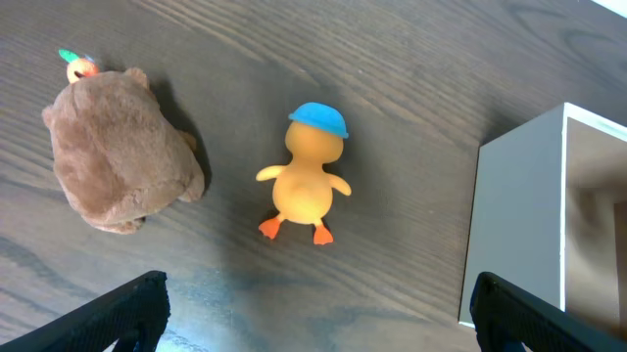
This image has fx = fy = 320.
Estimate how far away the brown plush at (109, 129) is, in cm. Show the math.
Physical size ~ 9.5 cm
Edge pixels: (83, 78), (153, 212)
Size in pixels = sqrt((153 - 83)**2 + (212 - 78)**2) = 151 px
Depth = focal length * physical size / size in pixels = 320 * 9.5 / 151 = 20.1 cm
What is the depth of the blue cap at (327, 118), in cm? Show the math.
Physical size ~ 4.3 cm
Edge pixels: (297, 108), (345, 125)
Size in pixels = sqrt((345 - 297)**2 + (125 - 108)**2) = 51 px
Depth = focal length * physical size / size in pixels = 320 * 4.3 / 51 = 27.0 cm
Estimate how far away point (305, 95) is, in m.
0.32
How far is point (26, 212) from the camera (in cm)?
23.7
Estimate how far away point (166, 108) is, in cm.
28.5
